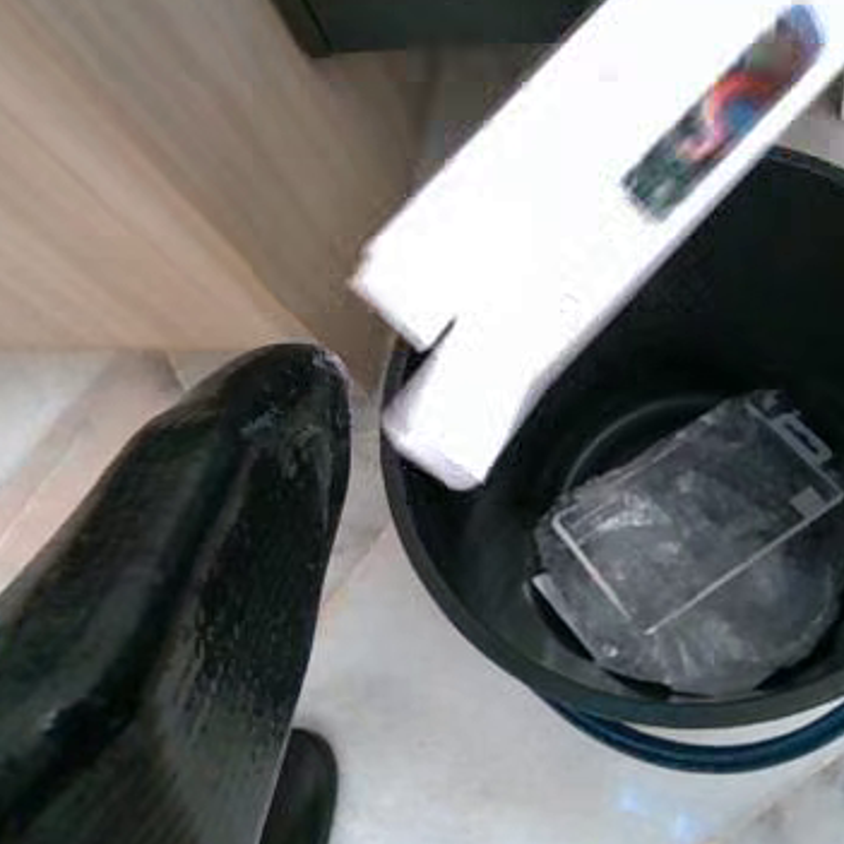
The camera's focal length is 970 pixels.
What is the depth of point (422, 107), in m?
0.862
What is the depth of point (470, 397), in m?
0.424
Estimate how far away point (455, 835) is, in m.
0.636
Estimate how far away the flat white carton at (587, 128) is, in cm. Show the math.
Actual size: about 9.8 cm
Opposite edges: (529, 77), (695, 223)
Apparent size = sqrt((695 - 529)^2 + (223 - 77)^2) = 221 px
Distance from the camera = focal length * actual size / apparent size = 970 * 9.8 / 221 = 43.0 cm
